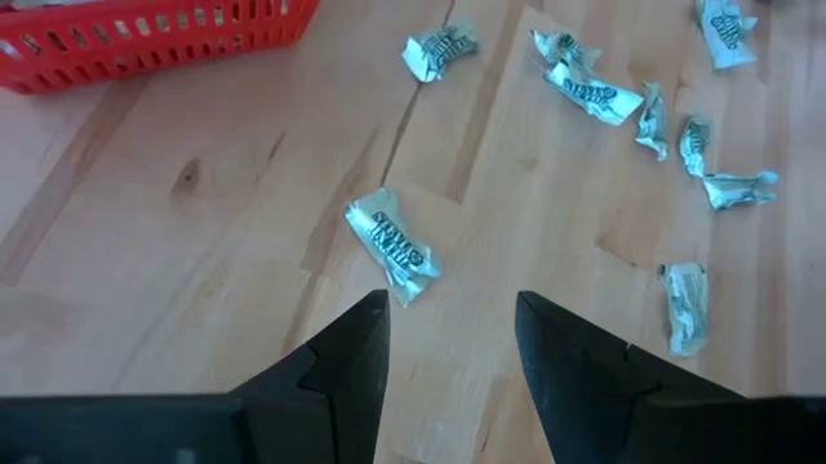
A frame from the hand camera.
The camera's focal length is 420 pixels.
> Advance the TCP 0.04 meters along its approach direction: would it remain short of the basket seen at [110, 39]?
yep
> wrist view, how much up or down to line the jaws with the basket seen at [110, 39]? Answer in m.
0.072 meters up
> Which side of the fingers is the basket seen at [110, 39] on, and how far over? Answer in m.
0.127 meters left
